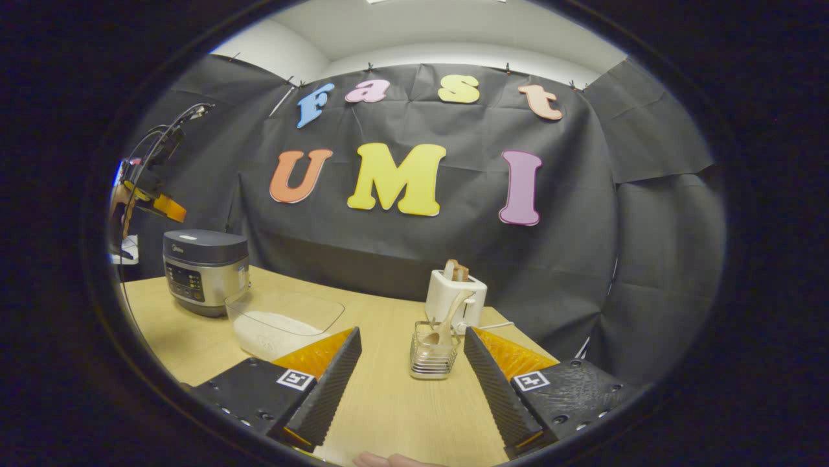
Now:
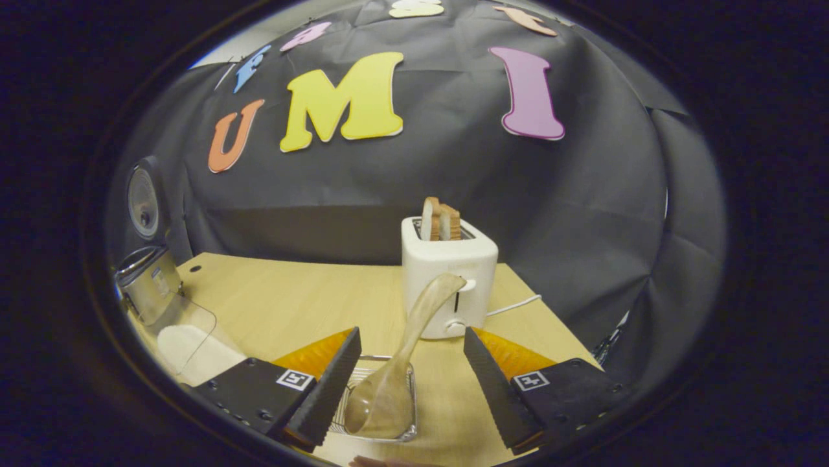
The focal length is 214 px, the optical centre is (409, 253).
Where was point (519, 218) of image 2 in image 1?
[503, 276]
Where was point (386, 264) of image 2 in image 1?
[411, 300]
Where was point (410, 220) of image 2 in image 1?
[437, 271]
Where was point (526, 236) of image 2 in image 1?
[507, 288]
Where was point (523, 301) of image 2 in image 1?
[501, 324]
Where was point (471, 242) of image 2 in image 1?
[474, 283]
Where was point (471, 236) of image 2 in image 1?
[474, 281]
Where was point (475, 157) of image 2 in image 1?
[480, 236]
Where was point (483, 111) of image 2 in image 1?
[489, 206]
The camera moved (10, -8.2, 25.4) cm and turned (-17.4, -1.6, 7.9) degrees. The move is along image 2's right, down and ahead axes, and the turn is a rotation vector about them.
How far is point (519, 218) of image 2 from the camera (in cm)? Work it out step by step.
Same point in image 1: (503, 276)
Lens distortion: too large to triangulate
Estimated depth ≈ 46.3 cm
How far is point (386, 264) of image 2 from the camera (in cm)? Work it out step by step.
Same point in image 1: (411, 300)
Lens distortion: too large to triangulate
Estimated depth ≈ 58.4 cm
